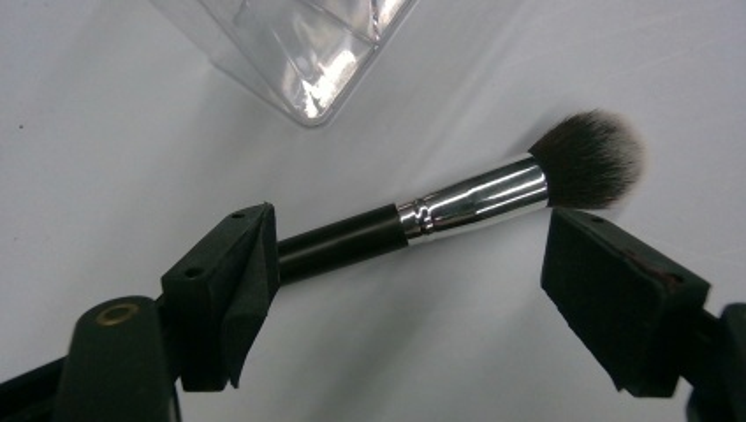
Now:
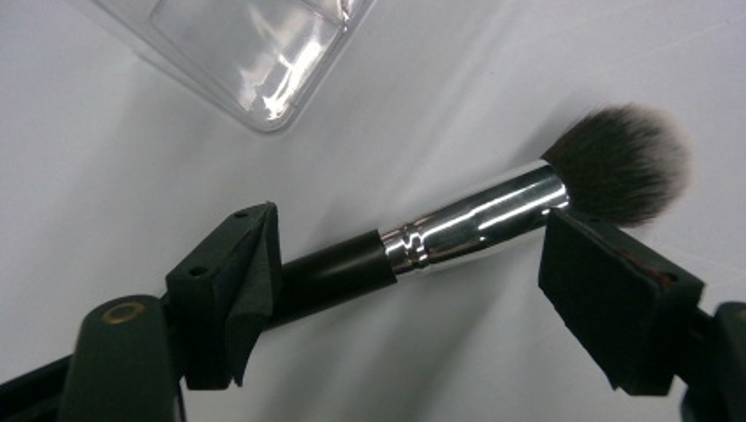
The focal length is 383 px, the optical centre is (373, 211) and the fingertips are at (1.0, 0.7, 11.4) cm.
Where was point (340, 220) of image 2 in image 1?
[365, 197]
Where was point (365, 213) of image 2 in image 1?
[385, 191]
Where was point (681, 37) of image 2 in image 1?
[651, 59]
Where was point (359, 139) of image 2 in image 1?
[383, 134]
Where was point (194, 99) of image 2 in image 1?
[254, 99]
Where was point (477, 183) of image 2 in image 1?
[476, 170]
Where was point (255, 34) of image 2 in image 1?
[302, 47]
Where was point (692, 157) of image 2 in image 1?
[646, 151]
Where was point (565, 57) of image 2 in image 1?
[553, 72]
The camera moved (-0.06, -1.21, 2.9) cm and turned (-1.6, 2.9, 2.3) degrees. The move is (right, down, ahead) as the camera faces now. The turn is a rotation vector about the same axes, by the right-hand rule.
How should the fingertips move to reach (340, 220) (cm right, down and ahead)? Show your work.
In image 1: (365, 197)
Lens distortion: small
Without the rotation = (365, 197) rotated by (1.6, -2.9, -2.3) degrees = (345, 187)
Disparity in y = 187 - 220 = -33 px
Pixels from centre = 187 - 211 = -24 px
Depth = (focal length * move down - pixels from centre * move ahead) / disparity = (383 * (-1.21) - (-24) * 2.9) / (-33) = (-463.43 - (-69.6)) / (-33) = -393.83 / (-33) = 11.9 cm
Right of the camera = (x - centre x) * depth / focal length = (340 - 373) * 11.9 / 383 = -1.0 cm
Down from the camera = (y - centre y) * depth / focal length = (220 - 211) * 11.9 / 383 = 0.3 cm
Offset = (right, down, depth) - fingertips = (-1.0, 0.3, 11.9) - (1.0, 0.7, 11.4) = (-2.0, -0.4, 0.5) cm
Would closing now pinch that exact spot? maybe
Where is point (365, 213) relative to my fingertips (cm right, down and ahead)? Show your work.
In image 1: (385, 191)
Lens distortion: small
Without the rotation = (385, 191) rotated by (1.6, -2.9, -2.3) degrees = (365, 180)
Disparity in y = 180 - 213 = -33 px
Pixels from centre = 180 - 211 = -31 px
Depth = (focal length * move down - pixels from centre * move ahead) / disparity = (383 * (-1.21) - (-31) * 2.9) / (-33) = (-463.43 - (-89.9)) / (-33) = -373.53 / (-33) = 11.3 cm
Right of the camera = (x - centre x) * depth / focal length = (365 - 373) * 11.3 / 383 = -0.2 cm
Down from the camera = (y - centre y) * depth / focal length = (213 - 211) * 11.3 / 383 = 0.1 cm
Offset = (right, down, depth) - fingertips = (-0.2, 0.1, 11.3) - (1.0, 0.7, 11.4) = (-1.2, -0.6, -0.1) cm
Would closing now pinch that exact spot? yes
